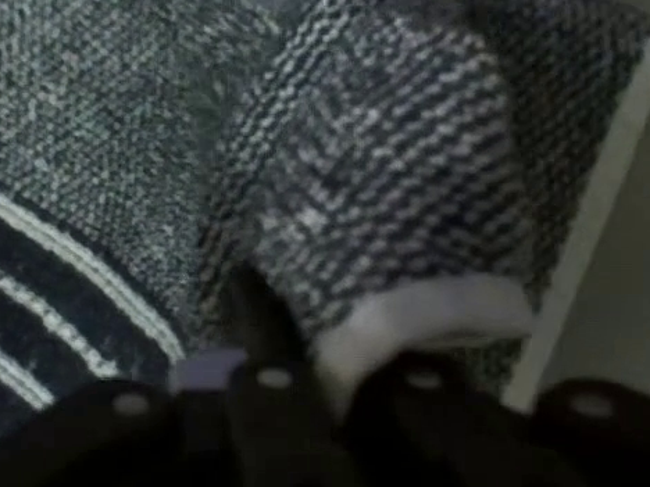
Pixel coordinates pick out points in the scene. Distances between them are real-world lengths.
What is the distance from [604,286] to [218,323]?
0.491 feet

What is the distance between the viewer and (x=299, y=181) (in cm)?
16.0

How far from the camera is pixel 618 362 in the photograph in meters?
0.29

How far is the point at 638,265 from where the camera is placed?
0.936ft

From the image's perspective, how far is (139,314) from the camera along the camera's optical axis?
267 millimetres

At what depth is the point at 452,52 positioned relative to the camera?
0.513ft

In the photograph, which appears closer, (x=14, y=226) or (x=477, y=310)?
(x=477, y=310)

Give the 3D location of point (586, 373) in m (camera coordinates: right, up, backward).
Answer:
(0.066, -0.034, -0.288)

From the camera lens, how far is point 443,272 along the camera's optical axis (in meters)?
0.15

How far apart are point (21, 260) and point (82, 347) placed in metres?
0.03

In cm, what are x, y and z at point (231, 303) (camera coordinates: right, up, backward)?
(-1.5, -1.0, -16.3)

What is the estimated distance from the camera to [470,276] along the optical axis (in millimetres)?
152

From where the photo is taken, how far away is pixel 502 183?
0.509ft

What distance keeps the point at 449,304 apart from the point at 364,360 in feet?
0.05

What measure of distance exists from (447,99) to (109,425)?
72 millimetres

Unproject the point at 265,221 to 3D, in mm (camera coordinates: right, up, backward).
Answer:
(-9, 4, -162)

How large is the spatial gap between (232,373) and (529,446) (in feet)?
0.12

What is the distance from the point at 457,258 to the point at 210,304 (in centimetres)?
4.3

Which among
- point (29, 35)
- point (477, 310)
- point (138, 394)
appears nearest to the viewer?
point (138, 394)

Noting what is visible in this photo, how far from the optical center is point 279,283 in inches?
6.19

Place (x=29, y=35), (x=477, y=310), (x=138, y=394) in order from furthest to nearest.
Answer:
1. (x=29, y=35)
2. (x=477, y=310)
3. (x=138, y=394)

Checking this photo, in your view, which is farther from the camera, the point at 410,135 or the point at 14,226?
the point at 14,226
